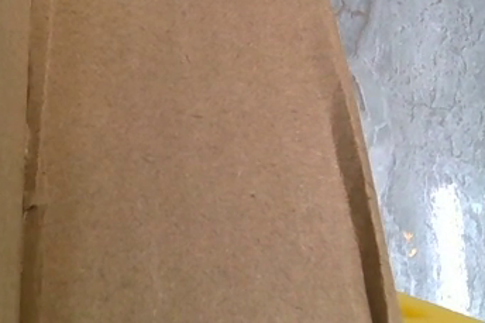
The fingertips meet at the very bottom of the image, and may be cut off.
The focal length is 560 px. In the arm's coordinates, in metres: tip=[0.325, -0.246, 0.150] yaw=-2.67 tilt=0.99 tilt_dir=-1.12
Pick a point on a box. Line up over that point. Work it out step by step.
Box: at (182, 123)
Going straight down, the gripper lands at: (196, 317)
Gap right in the image ≈ -0.003 m
Gap up in the image ≈ 0.017 m
Image right, in the arm's axes = (cos(yaw), sin(yaw)) = (cos(-2.67), sin(-2.67)) = (-0.891, -0.454)
Image up, in the arm's axes = (-sin(yaw), cos(yaw)) = (0.454, -0.891)
Move = gap right * image right + gap up * image up = -0.003 * (-0.891, -0.454) + 0.017 * (0.454, -0.891) = (0.010, -0.014) m
New position = tip + move = (0.325, -0.246) + (0.010, -0.014) = (0.335, -0.260) m
Distance to move = sqrt(0.010^2 + (-0.014)^2) = 0.017 m
Already lined up (within 0.02 m)? 0.017 < 0.02, so yes
